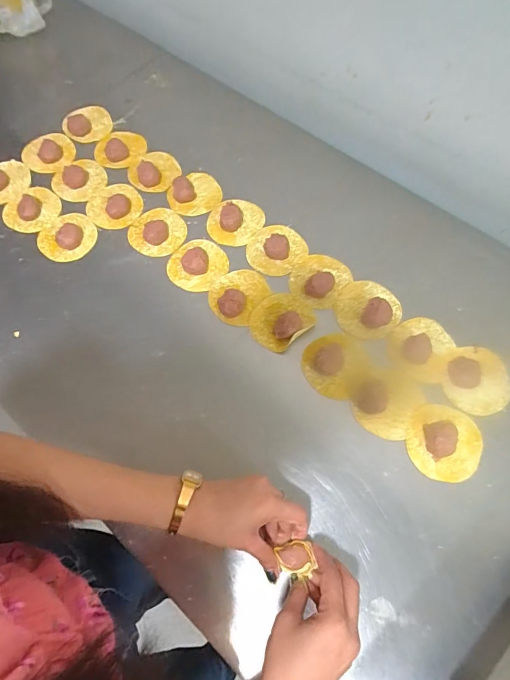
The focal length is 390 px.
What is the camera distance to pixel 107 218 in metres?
0.586

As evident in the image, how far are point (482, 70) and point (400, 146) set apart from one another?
14.9 cm

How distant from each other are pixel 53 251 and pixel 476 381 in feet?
1.933

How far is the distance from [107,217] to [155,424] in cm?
32.5

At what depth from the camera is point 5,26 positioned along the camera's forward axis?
74.4 centimetres

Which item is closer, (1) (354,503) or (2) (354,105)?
(1) (354,503)

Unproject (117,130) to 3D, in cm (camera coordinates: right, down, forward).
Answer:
(-23.1, -35.1, 65.7)

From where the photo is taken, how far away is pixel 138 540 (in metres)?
0.417

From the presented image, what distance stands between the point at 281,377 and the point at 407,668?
0.310 meters

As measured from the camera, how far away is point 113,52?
2.548ft

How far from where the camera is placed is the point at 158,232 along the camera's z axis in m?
0.552

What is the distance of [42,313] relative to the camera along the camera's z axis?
1.737ft

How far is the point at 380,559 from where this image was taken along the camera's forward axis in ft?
1.334

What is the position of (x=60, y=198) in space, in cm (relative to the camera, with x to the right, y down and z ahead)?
(-29.9, -21.7, 60.3)

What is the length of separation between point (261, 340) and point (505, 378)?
0.298m

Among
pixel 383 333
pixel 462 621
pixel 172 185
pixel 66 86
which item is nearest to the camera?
pixel 462 621

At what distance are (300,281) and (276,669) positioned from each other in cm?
40.8

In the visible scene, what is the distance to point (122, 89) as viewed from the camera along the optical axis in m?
0.671

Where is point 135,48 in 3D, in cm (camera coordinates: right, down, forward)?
(-23.5, -57.0, 76.8)

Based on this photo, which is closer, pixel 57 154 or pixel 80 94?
pixel 57 154

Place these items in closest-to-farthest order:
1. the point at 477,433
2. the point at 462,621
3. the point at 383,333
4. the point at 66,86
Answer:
the point at 462,621, the point at 477,433, the point at 383,333, the point at 66,86

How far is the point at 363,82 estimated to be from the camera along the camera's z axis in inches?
21.65

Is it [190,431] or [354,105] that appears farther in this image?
[354,105]
